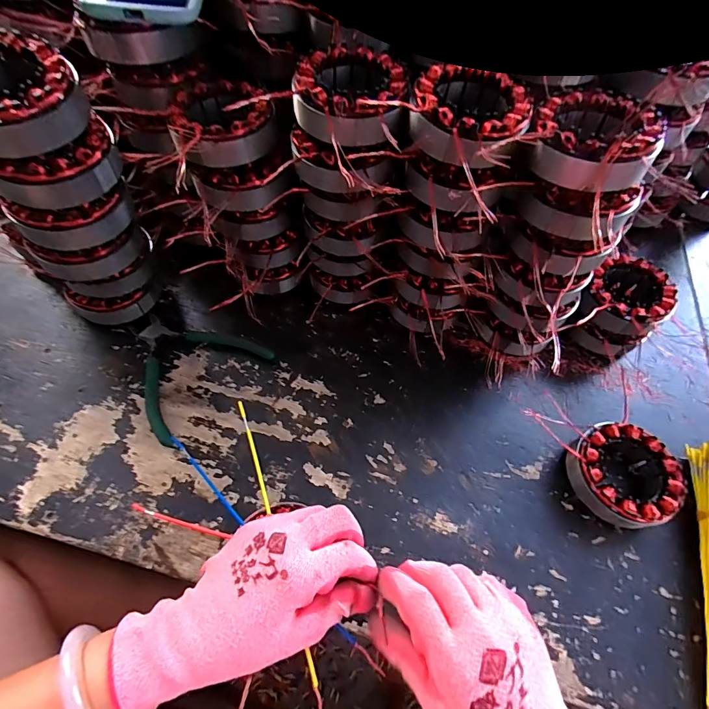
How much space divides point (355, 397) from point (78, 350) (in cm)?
29.9

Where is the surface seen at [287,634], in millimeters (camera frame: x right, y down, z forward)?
(-39, 166, 230)

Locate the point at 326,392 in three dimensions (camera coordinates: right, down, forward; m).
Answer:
(-0.029, 0.039, 0.401)

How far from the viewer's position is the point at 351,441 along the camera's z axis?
37.6 centimetres

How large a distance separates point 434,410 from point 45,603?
0.402 metres

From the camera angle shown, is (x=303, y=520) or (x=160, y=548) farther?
(x=160, y=548)

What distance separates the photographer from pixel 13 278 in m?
0.437

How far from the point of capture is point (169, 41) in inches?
12.77

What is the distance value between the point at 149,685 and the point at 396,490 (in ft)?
0.705

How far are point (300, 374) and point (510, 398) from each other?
0.733 feet

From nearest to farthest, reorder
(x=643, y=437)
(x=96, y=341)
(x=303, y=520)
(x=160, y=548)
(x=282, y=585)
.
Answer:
(x=282, y=585) < (x=303, y=520) < (x=160, y=548) < (x=643, y=437) < (x=96, y=341)

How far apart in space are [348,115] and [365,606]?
33.3 cm

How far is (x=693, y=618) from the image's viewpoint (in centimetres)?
31.4

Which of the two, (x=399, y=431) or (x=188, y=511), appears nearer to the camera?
(x=188, y=511)

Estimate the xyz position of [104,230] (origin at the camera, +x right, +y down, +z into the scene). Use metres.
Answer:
(-0.206, -0.102, 0.319)

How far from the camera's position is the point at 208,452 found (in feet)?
1.173

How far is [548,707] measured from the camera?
0.673 ft

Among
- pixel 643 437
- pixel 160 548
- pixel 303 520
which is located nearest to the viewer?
pixel 303 520

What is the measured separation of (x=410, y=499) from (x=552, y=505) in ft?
0.432

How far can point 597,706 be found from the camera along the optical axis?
284mm

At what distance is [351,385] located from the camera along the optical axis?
407 millimetres

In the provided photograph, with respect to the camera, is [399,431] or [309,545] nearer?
[309,545]

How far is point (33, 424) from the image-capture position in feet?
1.181
